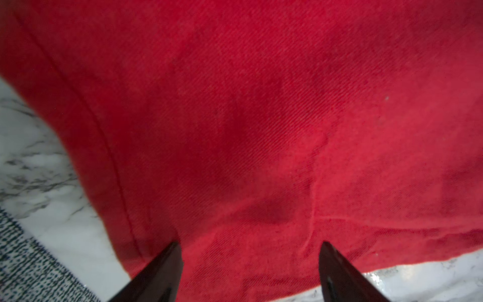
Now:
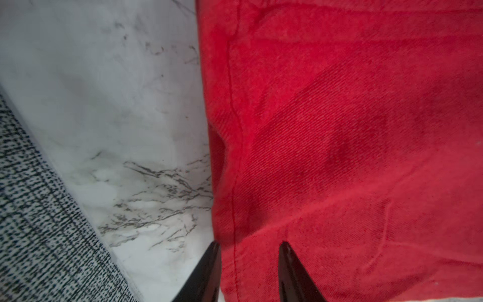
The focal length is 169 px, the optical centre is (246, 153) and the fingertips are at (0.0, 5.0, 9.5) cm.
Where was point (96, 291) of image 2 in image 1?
[33, 280]
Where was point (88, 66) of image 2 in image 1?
out of view
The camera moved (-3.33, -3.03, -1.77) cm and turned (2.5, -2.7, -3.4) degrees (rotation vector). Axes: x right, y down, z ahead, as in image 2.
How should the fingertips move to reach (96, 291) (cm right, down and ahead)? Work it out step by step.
Match in image 1: (33, 280)
Lens distortion: small
Without the rotation = (33, 280) rotated by (-2.5, 2.7, 3.4) degrees = (39, 272)
Shift in x = 39 − 96 = -57 px
Pixels from centre = 39 − 246 = -207 px
Depth = (focal length × move right − pixels from centre × move ahead) / shift = (169 × (-3.33) − (-207) × (-1.77)) / (-57) = (-562.77 − 366.39) / (-57) = -929.16 / (-57) = 16.3 cm
Right of the camera ≈ -14.6 cm
Down from the camera ≈ 12.4 cm
From the fingertips = (right, down, depth) − fingertips = (-14.6, 12.4, 16.3) − (0.0, 5.0, 9.5) = (-14.6, 7.4, 6.8) cm
Would the fingertips close on that exact spot? no
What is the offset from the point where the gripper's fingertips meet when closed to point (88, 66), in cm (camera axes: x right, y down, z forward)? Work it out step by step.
Match in image 1: out of view, so can't triangulate
Depth by eye ≈ 8.3 cm
Right of the camera ≈ -7.8 cm
Down from the camera ≈ -4.0 cm
From the fingertips = (right, down, depth) − fingertips = (-7.8, -4.0, 8.3) − (0.0, 5.0, 9.5) = (-7.8, -9.0, -1.2) cm
Would the fingertips close on that exact spot? no
